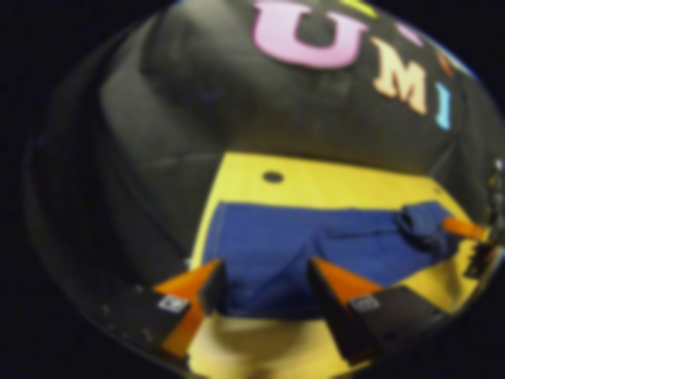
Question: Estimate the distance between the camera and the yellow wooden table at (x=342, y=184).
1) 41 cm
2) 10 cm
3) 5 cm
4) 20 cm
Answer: 1

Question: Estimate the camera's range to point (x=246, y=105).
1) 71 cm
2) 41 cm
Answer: 2

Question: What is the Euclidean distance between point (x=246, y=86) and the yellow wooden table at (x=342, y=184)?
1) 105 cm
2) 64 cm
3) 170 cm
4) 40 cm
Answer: 4

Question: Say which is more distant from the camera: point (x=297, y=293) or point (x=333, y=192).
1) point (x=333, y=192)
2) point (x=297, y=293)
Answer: 1

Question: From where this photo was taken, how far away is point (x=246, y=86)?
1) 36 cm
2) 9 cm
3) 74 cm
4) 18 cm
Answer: 1

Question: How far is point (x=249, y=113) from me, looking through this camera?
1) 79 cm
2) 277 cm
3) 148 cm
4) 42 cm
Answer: 4

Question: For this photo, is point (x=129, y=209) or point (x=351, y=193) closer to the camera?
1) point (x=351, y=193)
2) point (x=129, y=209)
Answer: 1

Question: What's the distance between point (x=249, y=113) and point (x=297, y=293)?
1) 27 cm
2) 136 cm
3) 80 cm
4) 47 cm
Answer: 4

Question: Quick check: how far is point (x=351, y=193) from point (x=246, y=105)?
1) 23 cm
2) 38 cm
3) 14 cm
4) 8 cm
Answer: 2

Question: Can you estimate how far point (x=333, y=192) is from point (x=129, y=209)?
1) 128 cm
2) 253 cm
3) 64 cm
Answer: 3

